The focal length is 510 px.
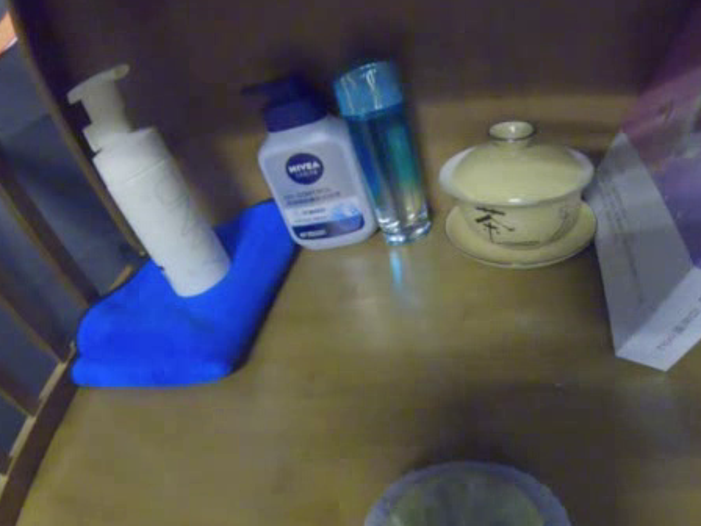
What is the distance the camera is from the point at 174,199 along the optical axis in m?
0.296

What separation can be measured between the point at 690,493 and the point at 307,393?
18.2 centimetres

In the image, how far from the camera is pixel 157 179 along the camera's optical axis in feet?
0.929

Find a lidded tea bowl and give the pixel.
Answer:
(518, 191)

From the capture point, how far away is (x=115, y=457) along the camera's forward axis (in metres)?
0.242

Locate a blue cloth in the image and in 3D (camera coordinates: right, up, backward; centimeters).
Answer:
(180, 317), at (-10.4, -3.2, -29.3)

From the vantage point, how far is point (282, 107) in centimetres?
27.7

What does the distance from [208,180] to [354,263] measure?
141mm

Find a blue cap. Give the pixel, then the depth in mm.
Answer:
(288, 108), 277 mm

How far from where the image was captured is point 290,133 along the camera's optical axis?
0.927ft

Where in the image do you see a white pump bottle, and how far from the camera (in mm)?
(150, 191), 285 mm

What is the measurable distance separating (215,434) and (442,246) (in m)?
0.183

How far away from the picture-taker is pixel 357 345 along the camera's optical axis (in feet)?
0.850

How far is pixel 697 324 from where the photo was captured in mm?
167

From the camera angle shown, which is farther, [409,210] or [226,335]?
[409,210]

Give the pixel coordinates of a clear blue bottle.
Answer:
[384, 152]

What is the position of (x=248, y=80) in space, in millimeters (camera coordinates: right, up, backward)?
(-71, 139, -305)

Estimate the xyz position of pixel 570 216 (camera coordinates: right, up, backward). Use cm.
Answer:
(11.1, 3.2, -24.4)

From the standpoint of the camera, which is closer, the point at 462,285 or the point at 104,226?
the point at 462,285

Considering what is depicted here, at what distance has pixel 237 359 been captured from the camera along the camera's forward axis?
10.63 inches

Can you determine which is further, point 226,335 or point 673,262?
point 226,335

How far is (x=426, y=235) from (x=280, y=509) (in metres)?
0.211
